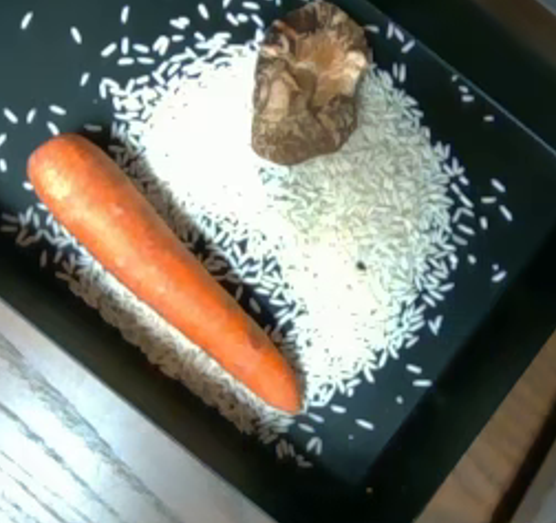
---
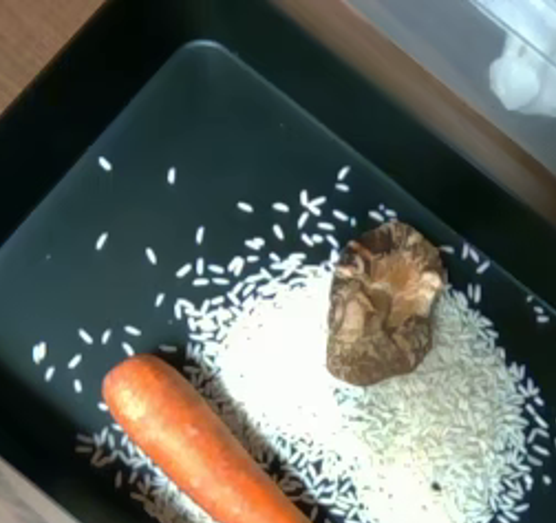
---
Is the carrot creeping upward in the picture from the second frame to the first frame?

yes

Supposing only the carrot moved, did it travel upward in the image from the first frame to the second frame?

no

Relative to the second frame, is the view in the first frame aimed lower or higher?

lower

